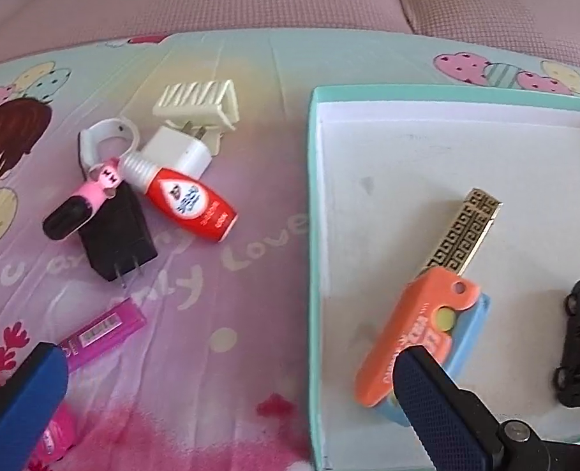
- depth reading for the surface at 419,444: 6.3 inches
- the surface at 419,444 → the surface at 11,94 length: 19.4 inches
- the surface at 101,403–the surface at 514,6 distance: 23.8 inches
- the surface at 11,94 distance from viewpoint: 13.5 inches
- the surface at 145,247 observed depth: 8.5 inches
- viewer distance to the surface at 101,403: 7.0 inches
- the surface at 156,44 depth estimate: 14.3 inches
